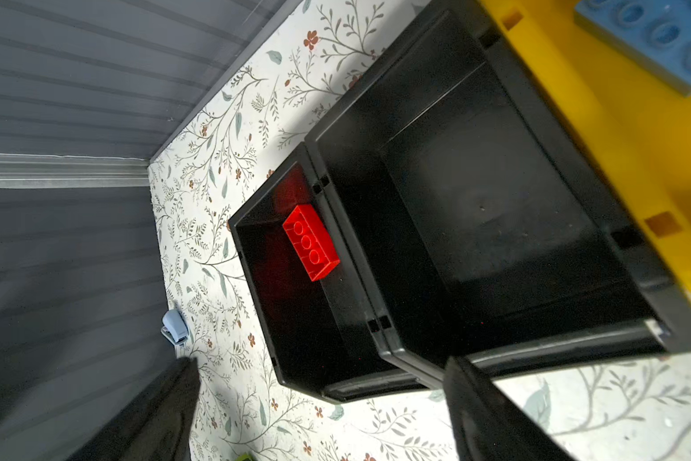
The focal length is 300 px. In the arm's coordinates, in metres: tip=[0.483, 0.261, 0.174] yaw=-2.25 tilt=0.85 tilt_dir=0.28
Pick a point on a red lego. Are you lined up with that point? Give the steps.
Red lego: pixel (303, 227)
Spot straight below the gripper: (477, 280)
Error right in the image: about -0.150 m
Error up in the image: about 0.027 m
Image right, in the arm's axes = (cos(yaw), sin(yaw)) = (cos(-2.25), sin(-2.25)) = (-0.628, -0.778)
Image up, in the arm's axes = (-sin(yaw), cos(yaw)) = (0.778, -0.628)
Move = error right * image right + error up * image up = -0.150 * (-0.628, -0.778) + 0.027 * (0.778, -0.628) = (0.115, 0.100) m
Target = tip + move = (0.483, 0.261) + (0.115, 0.100) = (0.598, 0.361) m
Length of the move = sqrt(0.115^2 + 0.100^2) = 0.152 m
Lined up (within 0.02 m)? 0.152 >= 0.02, so no
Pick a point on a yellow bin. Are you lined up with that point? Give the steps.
Yellow bin: pixel (677, 151)
Spot straight below the gripper: (477, 280)
Error right in the image: about 0.089 m
Error up in the image: about 0.074 m
Image right, in the arm's axes = (cos(yaw), sin(yaw)) = (cos(-2.25), sin(-2.25)) = (-0.628, -0.778)
Image up, in the arm's axes = (-sin(yaw), cos(yaw)) = (0.778, -0.628)
Move = error right * image right + error up * image up = 0.089 * (-0.628, -0.778) + 0.074 * (0.778, -0.628) = (0.002, -0.116) m
Target = tip + move = (0.483, 0.261) + (0.002, -0.116) = (0.485, 0.145) m
Length of the move = sqrt(0.002^2 + (-0.116)^2) = 0.116 m
Lined up (within 0.02 m)? 0.116 >= 0.02, so no
